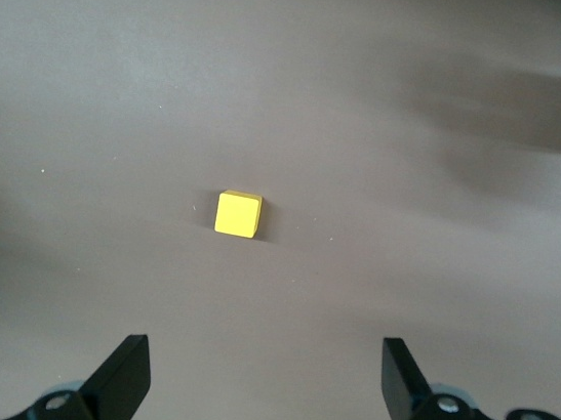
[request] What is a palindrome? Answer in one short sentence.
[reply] A palindrome is a word or phrase that reads the same forwards and backwards, such as "level".
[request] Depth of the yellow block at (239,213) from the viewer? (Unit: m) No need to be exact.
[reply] 0.50
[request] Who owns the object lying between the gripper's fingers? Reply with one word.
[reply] Unknown
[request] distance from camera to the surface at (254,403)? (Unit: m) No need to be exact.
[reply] 0.60
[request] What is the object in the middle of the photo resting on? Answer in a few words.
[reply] A plain grey surface.
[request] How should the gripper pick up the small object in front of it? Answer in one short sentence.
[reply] Center the fingers over it, line them up with two opposite sides, and close gently.
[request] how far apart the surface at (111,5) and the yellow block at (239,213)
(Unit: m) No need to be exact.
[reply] 0.33
